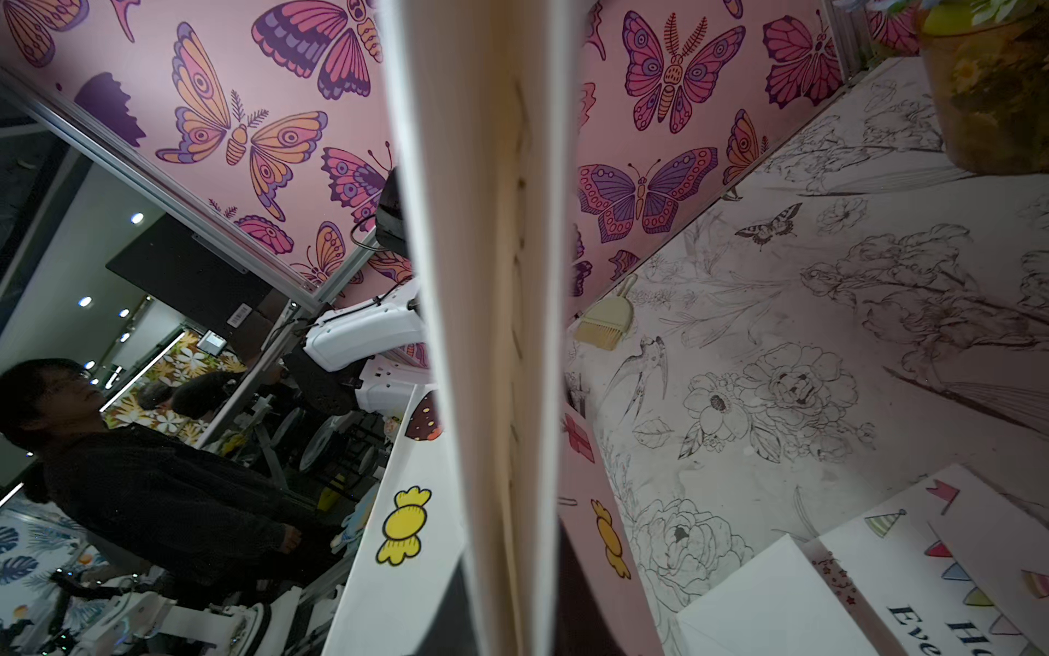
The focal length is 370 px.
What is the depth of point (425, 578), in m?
0.147
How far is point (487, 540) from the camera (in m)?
0.079
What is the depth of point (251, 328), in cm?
82.0
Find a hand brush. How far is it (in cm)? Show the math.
Position in the image: (602, 329)
Edge pixels: (591, 343), (636, 277)
Size in the image = sqrt((636 - 591)**2 + (343 - 277)**2) = 80 px
Real size ~ 14.7 cm
Depth = focal length * real size / size in the image = 370 * 14.7 / 80 = 68.0 cm
